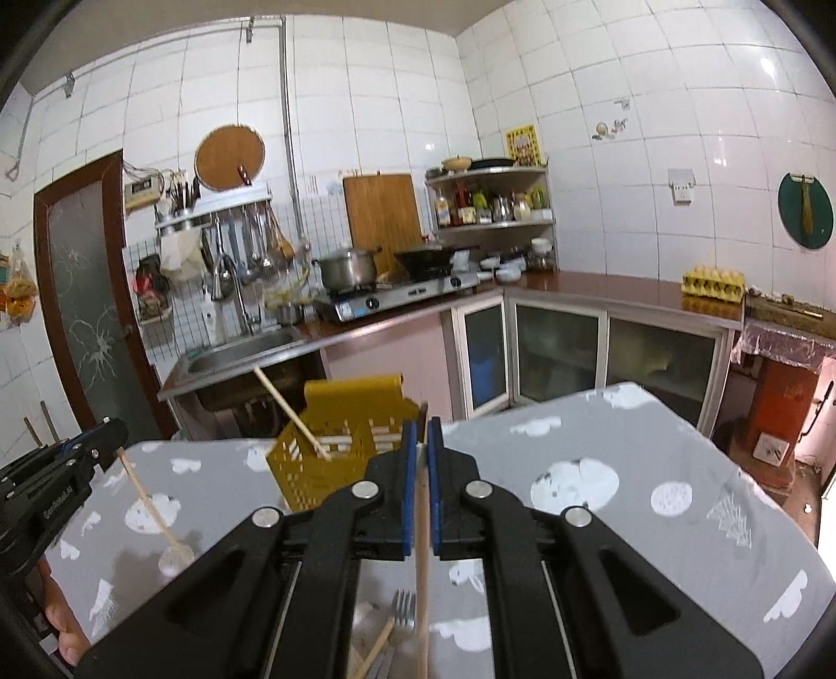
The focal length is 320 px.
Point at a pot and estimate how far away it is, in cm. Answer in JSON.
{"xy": [346, 267], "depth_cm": 129.5}
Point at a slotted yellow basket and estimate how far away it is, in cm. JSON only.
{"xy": [355, 418], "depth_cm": 33.1}
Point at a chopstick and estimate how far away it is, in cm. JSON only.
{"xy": [317, 448], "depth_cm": 33.7}
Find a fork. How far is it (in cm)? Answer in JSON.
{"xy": [398, 618], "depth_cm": 20.8}
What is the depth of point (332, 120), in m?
1.45
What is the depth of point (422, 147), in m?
1.78
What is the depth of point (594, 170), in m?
1.40
